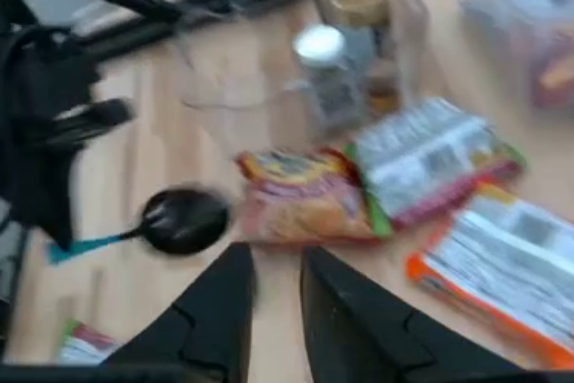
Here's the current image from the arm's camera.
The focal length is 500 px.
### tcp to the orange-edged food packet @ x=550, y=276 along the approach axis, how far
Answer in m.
0.227 meters ahead.

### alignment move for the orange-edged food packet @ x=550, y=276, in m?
Translate 0.227 meters right and 0.141 meters down.

